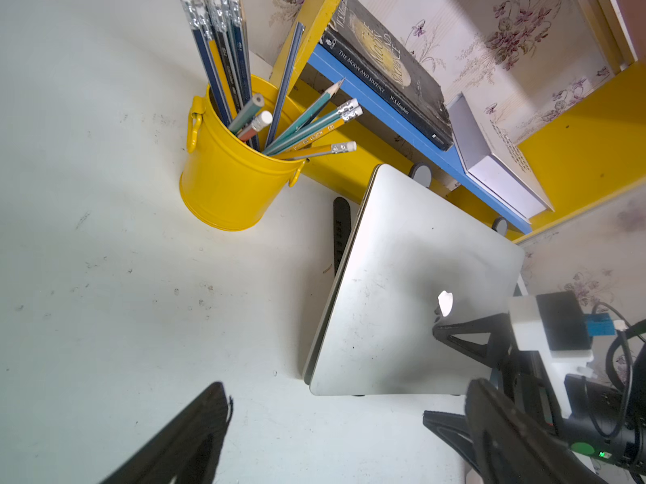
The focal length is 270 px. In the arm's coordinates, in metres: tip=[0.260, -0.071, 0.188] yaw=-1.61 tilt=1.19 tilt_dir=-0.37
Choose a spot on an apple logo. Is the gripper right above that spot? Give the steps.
Apple logo: pixel (445, 302)
Going straight down, the gripper lands at: (204, 417)
Gap right in the image ≈ 0.207 m
Gap up in the image ≈ 0.109 m
Image right, in the arm's axes = (cos(yaw), sin(yaw)) = (cos(-1.61), sin(-1.61)) = (-0.039, -0.999)
Image up, in the arm's axes = (-sin(yaw), cos(yaw)) = (0.999, -0.039)
Move = gap right × image right + gap up × image up = 0.207 × (-0.039, -0.999) + 0.109 × (0.999, -0.039) = (0.101, -0.211) m
New position = tip + move = (0.260, -0.071) + (0.101, -0.211) = (0.361, -0.282) m
Distance to move = √(0.101² + (-0.211)²) = 0.234 m
Lined up (within 0.02 m)? 0.234 ≥ 0.02, so no
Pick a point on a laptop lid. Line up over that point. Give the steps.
Laptop lid: pixel (386, 293)
Going straight down, the gripper lands at: (204, 417)
Gap right in the image ≈ 0.118 m
Gap up in the image ≈ 0.098 m
Image right, in the arm's axes = (cos(yaw), sin(yaw)) = (cos(-1.61), sin(-1.61)) = (-0.039, -0.999)
Image up, in the arm's axes = (-sin(yaw), cos(yaw)) = (0.999, -0.039)
Move = gap right × image right + gap up × image up = 0.118 × (-0.039, -0.999) + 0.098 × (0.999, -0.039) = (0.093, -0.122) m
New position = tip + move = (0.260, -0.071) + (0.093, -0.122) = (0.353, -0.193) m
Distance to move = √(0.093² + (-0.122)²) = 0.153 m
Lined up already (within 0.02 m)? 0.153 ≥ 0.02, so no
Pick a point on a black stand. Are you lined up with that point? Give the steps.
Black stand: pixel (340, 227)
Going straight down, the gripper lands at: (204, 417)
Gap right in the image ≈ 0.121 m
Gap up in the image ≈ 0.226 m
Image right, in the arm's axes = (cos(yaw), sin(yaw)) = (cos(-1.61), sin(-1.61)) = (-0.039, -0.999)
Image up, in the arm's axes = (-sin(yaw), cos(yaw)) = (0.999, -0.039)
Move = gap right × image right + gap up × image up = 0.121 × (-0.039, -0.999) + 0.226 × (0.999, -0.039) = (0.221, -0.130) m
New position = tip + move = (0.260, -0.071) + (0.221, -0.130) = (0.481, -0.201) m
Distance to move = √(0.221² + (-0.130)²) = 0.256 m
Lined up (within 0.02 m)? 0.256 ≥ 0.02, so no
